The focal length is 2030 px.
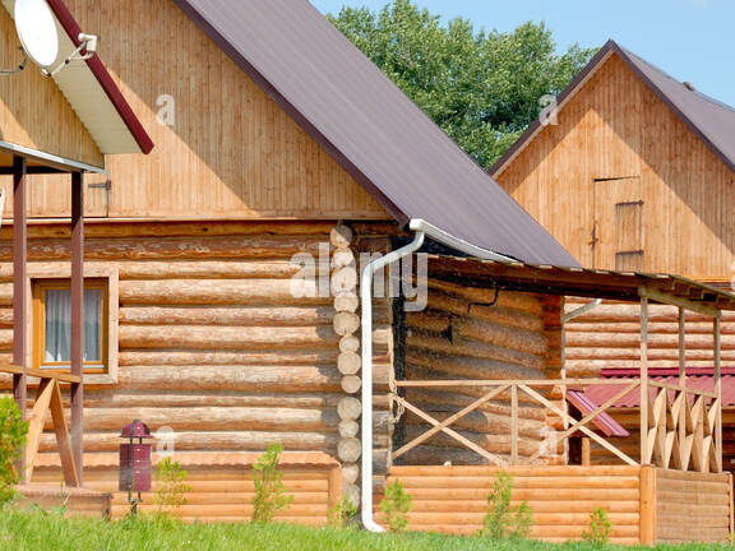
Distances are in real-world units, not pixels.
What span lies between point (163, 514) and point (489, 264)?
7.64m

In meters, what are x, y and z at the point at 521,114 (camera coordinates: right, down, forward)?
(4.24, -4.45, 56.24)

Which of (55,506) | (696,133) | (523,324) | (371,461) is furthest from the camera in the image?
(696,133)

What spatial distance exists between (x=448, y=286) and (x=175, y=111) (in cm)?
391

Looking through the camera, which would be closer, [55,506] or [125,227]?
[55,506]

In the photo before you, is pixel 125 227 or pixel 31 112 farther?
pixel 125 227

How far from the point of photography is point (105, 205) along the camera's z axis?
74.5ft

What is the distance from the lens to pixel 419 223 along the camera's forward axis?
21403 millimetres

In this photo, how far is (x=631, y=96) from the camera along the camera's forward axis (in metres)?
34.8

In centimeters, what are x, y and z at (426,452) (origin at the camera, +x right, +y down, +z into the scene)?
(71, 210, 2411)

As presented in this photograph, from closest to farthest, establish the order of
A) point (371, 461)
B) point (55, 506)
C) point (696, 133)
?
point (55, 506) → point (371, 461) → point (696, 133)

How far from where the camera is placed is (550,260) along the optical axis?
2723 centimetres

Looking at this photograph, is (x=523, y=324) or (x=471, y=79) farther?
(x=471, y=79)

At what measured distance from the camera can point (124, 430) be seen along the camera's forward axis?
22354 mm

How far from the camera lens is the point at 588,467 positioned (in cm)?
2216

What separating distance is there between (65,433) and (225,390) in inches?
189

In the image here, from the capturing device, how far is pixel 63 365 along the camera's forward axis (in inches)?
900

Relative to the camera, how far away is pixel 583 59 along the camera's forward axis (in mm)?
56700

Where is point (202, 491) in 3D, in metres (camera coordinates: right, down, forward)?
(-1.82, 2.38, 22.26)

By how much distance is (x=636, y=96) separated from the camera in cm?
3478

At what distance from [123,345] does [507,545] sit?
518 centimetres

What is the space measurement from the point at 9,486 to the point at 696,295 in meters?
11.5

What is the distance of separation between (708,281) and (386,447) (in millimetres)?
12929
